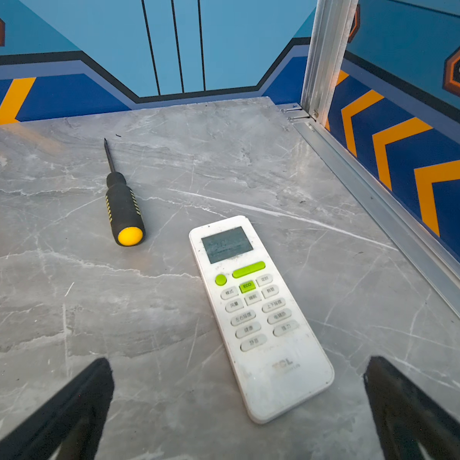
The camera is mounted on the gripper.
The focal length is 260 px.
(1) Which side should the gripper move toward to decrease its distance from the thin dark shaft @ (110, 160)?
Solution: left
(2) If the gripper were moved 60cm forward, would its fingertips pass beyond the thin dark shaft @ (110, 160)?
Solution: Yes
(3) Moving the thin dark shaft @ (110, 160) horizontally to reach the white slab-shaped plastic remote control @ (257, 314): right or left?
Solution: right
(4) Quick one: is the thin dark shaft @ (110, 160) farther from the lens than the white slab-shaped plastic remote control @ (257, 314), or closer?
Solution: farther
